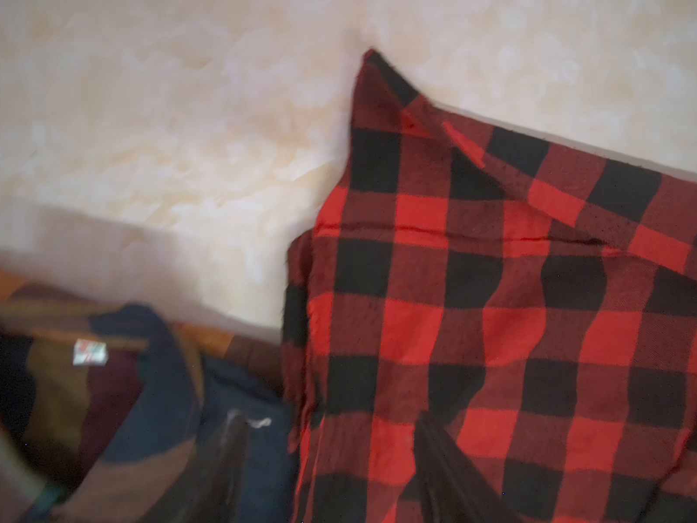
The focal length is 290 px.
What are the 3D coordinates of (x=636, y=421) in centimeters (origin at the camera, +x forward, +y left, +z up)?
(23.5, -21.4, -11.2)

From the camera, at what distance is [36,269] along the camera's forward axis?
20.6 centimetres

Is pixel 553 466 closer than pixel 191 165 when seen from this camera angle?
No

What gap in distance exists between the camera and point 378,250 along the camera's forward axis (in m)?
0.206

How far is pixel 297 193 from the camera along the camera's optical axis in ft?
0.703

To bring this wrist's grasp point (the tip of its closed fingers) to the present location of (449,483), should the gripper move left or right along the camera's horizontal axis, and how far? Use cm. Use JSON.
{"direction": "right", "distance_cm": 3.1}

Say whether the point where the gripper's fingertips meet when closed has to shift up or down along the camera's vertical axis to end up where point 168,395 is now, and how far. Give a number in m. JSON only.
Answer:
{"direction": "down", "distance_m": 0.026}

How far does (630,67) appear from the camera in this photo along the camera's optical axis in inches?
8.62

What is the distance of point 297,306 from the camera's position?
197 mm

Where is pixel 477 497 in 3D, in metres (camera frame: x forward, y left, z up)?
(0.062, -0.026, -0.045)

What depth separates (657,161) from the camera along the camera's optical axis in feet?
0.739

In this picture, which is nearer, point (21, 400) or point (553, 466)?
point (21, 400)

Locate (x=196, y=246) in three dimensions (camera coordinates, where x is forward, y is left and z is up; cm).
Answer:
(21.3, 11.5, 1.1)

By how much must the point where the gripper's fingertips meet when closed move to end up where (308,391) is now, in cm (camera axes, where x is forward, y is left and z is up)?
(10.4, 2.0, -3.2)

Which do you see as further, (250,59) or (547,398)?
(547,398)

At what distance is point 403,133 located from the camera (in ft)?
0.676

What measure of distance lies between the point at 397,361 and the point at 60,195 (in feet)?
0.901

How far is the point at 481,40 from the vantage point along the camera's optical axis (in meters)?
0.213

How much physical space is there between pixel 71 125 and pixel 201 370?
19.5 cm

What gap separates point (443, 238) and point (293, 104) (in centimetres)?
14.0

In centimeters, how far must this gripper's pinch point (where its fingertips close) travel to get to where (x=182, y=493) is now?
4.4

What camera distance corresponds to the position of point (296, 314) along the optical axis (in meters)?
0.197

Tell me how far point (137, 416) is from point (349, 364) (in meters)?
0.131

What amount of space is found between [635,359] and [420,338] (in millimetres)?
164
